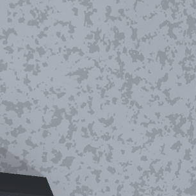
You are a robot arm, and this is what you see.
Input: Next: the point at (77, 93) or the point at (9, 186), which is closer to the camera?
Output: the point at (9, 186)
Input: Measure the straight-line distance from the point at (15, 70) to the point at (77, 93).
Output: roughly 2.8 cm
Input: Depth to the point at (53, 30), please.
Output: roughly 13.2 cm
